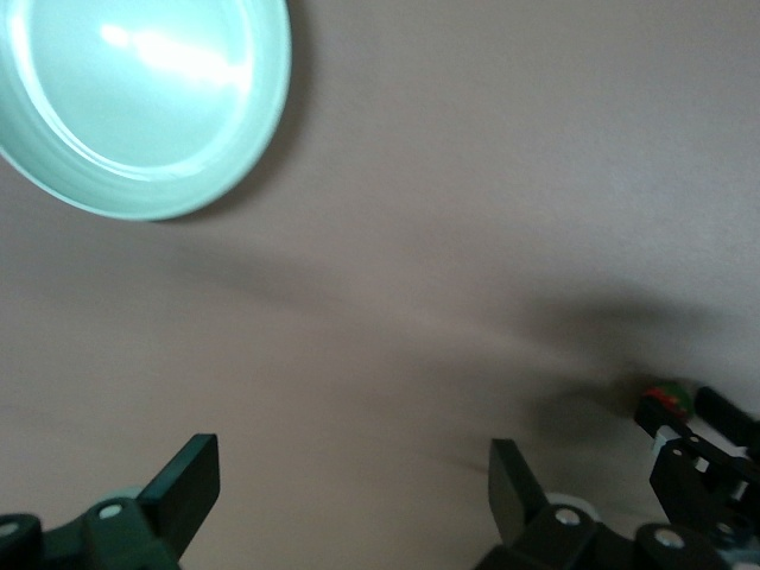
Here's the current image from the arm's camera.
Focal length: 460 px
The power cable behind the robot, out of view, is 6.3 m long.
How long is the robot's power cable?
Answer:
The power cable is 6.3 m long.
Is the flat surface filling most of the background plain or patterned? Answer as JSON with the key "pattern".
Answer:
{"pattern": "plain"}
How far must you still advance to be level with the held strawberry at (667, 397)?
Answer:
13.9 cm
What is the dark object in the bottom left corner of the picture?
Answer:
It is a black finger of a robot gripper.
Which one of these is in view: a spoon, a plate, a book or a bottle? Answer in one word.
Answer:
Plate
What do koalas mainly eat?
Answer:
Koalas mainly eat eucalyptus leaves.
